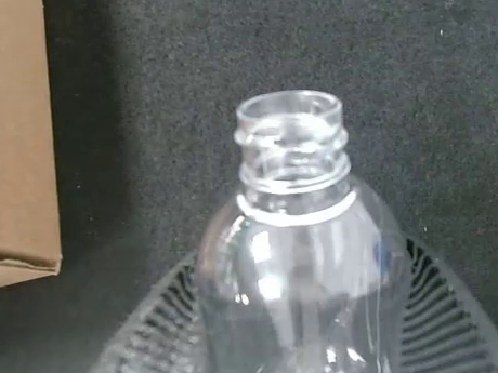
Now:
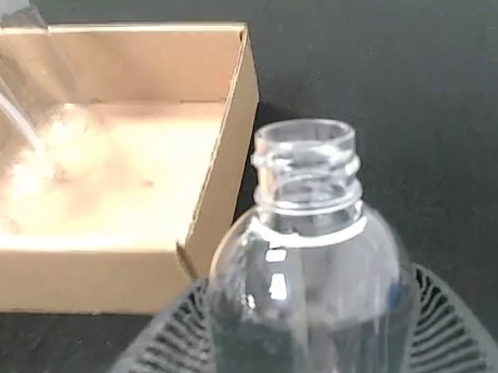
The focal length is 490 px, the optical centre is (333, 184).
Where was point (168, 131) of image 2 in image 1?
out of view
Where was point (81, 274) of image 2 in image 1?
out of view
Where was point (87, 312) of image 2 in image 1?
out of view
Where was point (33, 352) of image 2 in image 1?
out of view
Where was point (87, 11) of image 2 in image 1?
out of view
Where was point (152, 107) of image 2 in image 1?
out of view
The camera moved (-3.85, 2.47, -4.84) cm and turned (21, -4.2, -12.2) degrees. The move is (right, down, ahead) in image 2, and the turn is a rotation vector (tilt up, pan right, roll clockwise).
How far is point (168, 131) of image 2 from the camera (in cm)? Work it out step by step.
Same point in image 1: out of view, so can't triangulate
Depth ≈ 32.5 cm
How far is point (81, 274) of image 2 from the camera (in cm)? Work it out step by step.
Same point in image 1: out of view, so can't triangulate
Depth ≈ 20.1 cm
